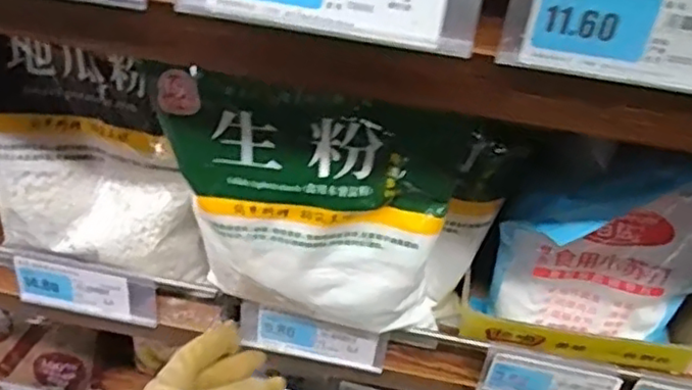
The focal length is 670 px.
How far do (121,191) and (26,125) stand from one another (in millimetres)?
68

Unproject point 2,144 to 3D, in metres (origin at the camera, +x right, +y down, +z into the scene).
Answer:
(-0.205, -0.030, 0.399)

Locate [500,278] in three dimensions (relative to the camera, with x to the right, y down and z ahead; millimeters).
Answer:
(100, 54, 433)

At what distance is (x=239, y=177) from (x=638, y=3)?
198 millimetres

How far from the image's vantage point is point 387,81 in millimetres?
259

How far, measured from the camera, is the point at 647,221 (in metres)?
0.390

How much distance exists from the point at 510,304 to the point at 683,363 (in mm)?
122

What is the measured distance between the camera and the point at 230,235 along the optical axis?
1.192 ft

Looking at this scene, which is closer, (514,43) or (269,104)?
(514,43)

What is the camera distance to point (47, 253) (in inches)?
17.53

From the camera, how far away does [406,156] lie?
1.084ft

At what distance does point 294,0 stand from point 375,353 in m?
0.281

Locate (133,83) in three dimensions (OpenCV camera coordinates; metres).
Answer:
(-0.123, -0.065, 0.388)

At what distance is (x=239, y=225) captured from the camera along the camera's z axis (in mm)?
357

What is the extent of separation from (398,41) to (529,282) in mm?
242

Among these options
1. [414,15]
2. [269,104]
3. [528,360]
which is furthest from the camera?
[528,360]

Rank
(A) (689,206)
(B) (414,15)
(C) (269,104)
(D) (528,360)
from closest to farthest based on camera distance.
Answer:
(B) (414,15) < (C) (269,104) < (A) (689,206) < (D) (528,360)

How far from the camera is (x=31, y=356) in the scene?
2.186ft

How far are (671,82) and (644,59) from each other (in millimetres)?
14

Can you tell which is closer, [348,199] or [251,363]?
[348,199]

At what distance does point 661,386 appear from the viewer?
0.421 m

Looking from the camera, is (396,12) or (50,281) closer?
(396,12)

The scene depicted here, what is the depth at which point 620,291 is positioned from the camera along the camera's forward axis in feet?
1.346
